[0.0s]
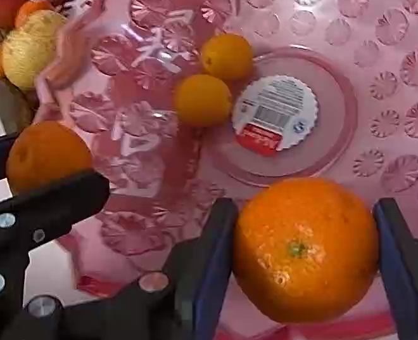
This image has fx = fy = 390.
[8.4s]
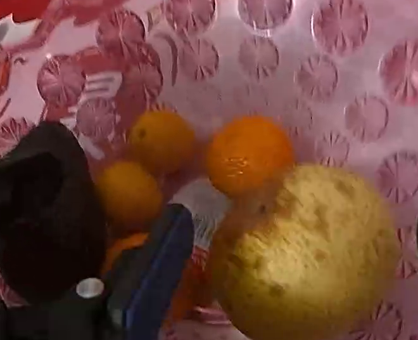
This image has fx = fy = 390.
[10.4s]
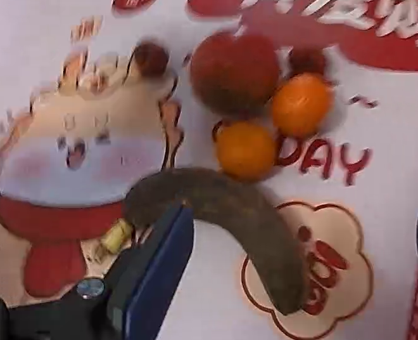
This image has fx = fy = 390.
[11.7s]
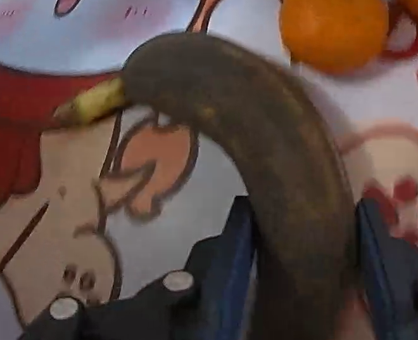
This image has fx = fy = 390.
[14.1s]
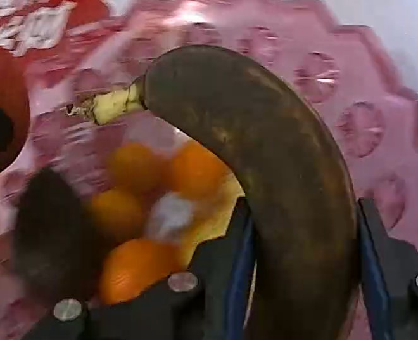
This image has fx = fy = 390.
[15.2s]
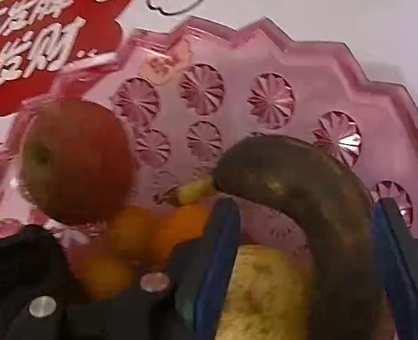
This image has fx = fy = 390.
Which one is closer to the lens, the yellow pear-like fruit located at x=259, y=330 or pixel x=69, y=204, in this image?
The nearer one is the yellow pear-like fruit located at x=259, y=330.
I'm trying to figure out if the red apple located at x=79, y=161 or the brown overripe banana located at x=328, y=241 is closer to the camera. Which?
The nearer one is the brown overripe banana.
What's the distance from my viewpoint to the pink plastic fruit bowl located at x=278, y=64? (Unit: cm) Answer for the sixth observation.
Close to 18.6 cm.
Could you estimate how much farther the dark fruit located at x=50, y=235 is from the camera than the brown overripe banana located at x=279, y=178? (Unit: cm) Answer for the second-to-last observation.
Something like 8.1 cm.
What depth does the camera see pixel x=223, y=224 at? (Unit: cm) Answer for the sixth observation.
11.1 cm.
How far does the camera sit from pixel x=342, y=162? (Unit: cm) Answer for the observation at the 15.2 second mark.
It's 17.1 cm away.
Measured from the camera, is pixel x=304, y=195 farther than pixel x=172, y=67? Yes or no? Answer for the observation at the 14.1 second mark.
no
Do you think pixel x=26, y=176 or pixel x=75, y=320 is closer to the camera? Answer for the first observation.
Looks like pixel x=75, y=320.
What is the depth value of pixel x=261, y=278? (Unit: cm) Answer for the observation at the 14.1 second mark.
Somewhere near 10.9 cm.
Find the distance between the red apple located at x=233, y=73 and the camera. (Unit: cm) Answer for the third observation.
24.8 cm from the camera.
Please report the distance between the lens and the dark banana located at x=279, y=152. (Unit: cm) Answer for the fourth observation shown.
About 10.8 cm from the camera.
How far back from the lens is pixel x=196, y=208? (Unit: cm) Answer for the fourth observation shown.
Approximately 14.1 cm.
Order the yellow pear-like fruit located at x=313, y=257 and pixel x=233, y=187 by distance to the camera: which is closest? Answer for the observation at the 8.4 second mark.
The closer one is the yellow pear-like fruit located at x=313, y=257.
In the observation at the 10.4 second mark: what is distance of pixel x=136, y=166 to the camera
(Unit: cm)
Roughly 28.8 cm from the viewpoint.
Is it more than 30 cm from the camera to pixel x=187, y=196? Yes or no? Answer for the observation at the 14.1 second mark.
no
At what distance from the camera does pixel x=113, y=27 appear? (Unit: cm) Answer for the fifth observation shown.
About 24.8 cm.
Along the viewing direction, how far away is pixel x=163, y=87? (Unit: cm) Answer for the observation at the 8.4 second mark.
It's about 21.5 cm away.
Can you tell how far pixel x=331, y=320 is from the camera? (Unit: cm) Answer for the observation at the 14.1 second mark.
I'd say 9.9 cm.
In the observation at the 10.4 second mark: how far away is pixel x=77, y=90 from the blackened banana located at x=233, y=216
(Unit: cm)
About 20.0 cm apart.
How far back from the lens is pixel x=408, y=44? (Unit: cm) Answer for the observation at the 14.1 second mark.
Close to 25.0 cm.
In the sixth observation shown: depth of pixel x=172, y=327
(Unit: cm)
It's about 8.0 cm away.
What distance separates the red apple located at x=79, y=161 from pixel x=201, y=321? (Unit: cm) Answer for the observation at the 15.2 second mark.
Estimated: 12.1 cm.
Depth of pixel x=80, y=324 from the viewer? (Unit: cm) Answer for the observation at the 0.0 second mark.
It's about 8.0 cm away.
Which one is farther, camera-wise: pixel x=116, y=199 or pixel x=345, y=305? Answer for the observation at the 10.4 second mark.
That's pixel x=116, y=199.
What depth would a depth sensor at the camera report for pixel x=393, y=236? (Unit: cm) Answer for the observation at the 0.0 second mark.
It's roughly 9.1 cm from the lens.
